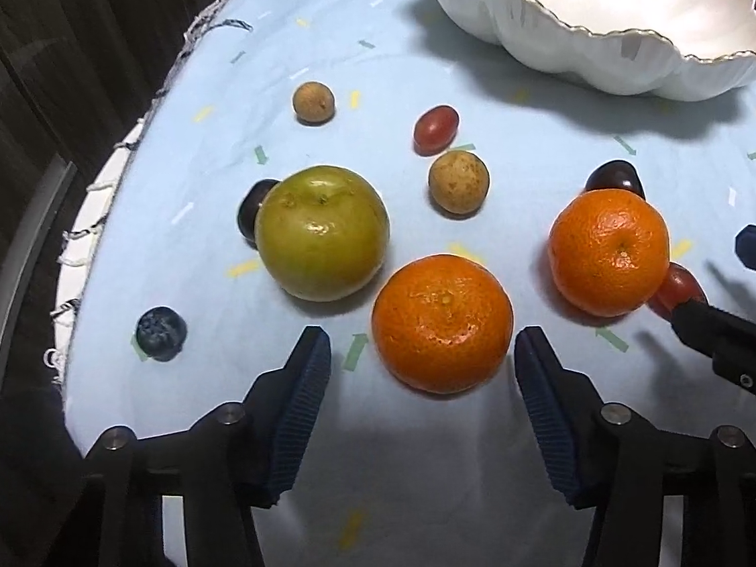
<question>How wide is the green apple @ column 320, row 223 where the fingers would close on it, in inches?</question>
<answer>1.8 in</answer>
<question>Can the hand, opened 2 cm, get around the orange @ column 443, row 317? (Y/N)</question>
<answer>N</answer>
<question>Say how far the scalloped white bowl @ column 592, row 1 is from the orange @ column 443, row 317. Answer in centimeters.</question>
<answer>32.1 cm</answer>
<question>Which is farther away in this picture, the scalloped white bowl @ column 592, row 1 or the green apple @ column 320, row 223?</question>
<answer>the scalloped white bowl</answer>
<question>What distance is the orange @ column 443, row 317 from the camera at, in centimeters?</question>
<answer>11.5 cm</answer>
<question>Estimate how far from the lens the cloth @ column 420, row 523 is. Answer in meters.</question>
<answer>0.107 m</answer>
